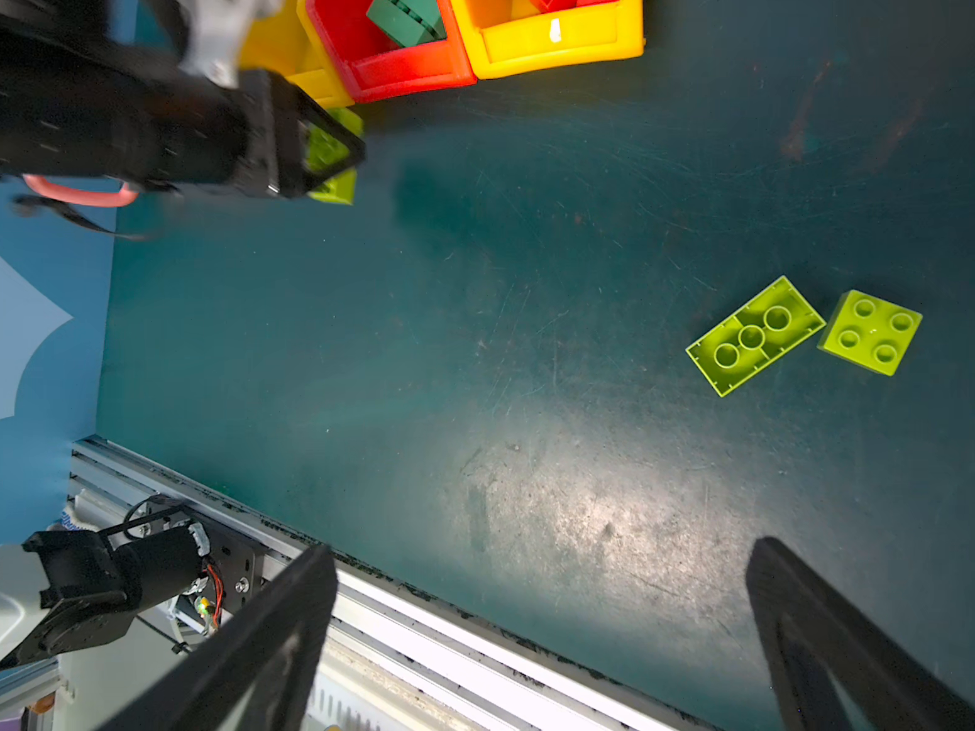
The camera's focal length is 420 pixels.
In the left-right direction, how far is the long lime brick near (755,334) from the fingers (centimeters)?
12.7 cm right.
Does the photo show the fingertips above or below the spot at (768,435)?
The fingertips appear below the spot at (768,435) in the photo.
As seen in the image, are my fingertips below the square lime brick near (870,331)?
Yes.
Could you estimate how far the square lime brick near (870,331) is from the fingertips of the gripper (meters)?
0.220 m, roughly.
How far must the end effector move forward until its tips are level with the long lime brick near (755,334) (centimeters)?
Close to 15.7 cm.
